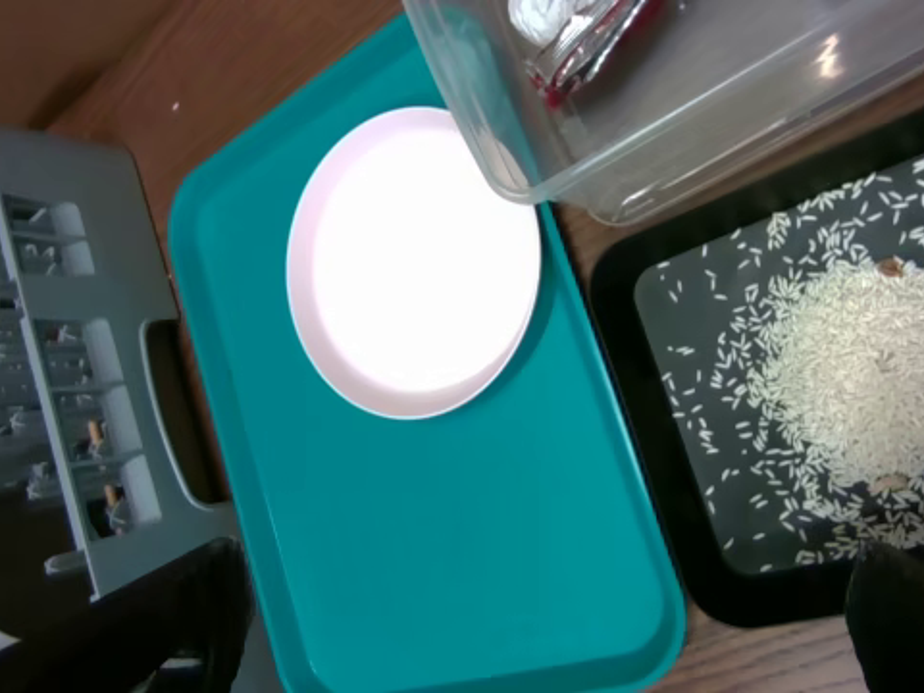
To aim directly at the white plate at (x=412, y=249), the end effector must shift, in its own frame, down.
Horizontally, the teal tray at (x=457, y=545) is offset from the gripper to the left.
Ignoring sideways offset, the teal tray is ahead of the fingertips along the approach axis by 22.7 centimetres.
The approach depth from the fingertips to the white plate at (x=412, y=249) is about 31.0 centimetres.
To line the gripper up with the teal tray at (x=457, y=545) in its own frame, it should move 5.7 centimetres to the left and 20.3 centimetres down.
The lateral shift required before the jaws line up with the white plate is 8.6 centimetres to the left.
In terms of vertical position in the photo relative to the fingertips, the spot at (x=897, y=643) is further down.
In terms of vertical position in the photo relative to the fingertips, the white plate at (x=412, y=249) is further up.
